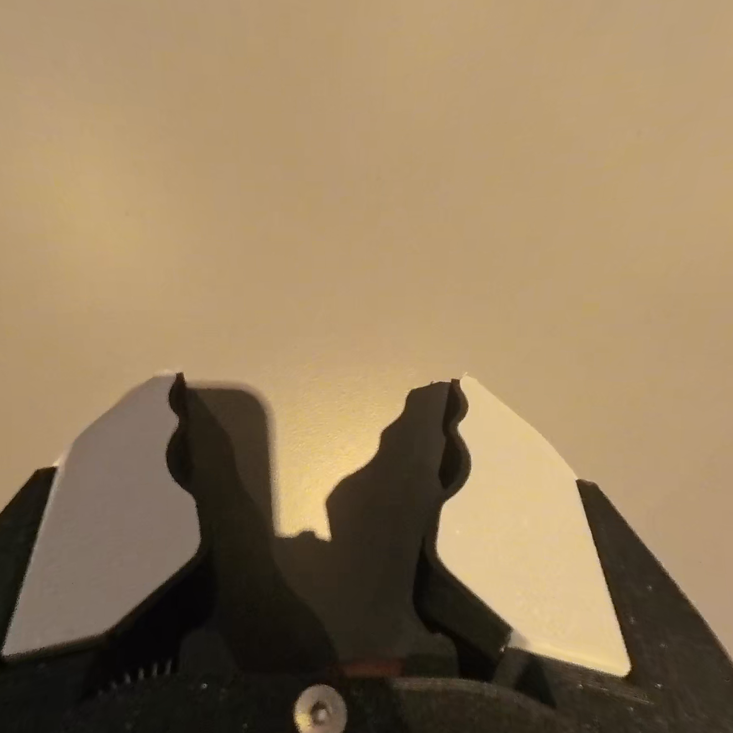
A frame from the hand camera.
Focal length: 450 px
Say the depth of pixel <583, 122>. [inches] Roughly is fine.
8 in.
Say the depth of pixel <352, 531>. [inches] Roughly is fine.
5 in.
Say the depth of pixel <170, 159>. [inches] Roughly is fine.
6 in.
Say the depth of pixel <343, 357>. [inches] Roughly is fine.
6 in.
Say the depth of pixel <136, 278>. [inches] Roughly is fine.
6 in.
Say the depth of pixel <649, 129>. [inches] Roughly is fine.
8 in.
